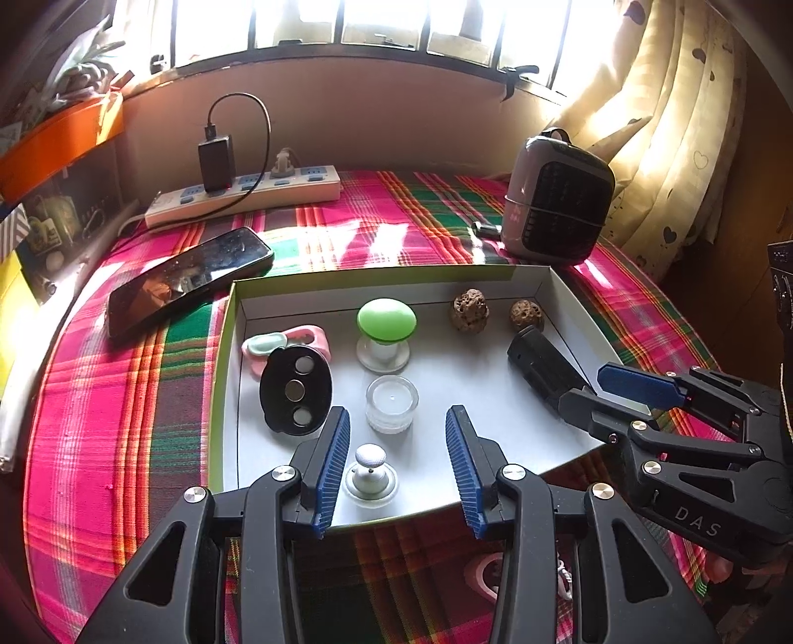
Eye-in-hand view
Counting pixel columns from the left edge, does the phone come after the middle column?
no
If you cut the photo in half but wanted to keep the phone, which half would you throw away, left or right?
right
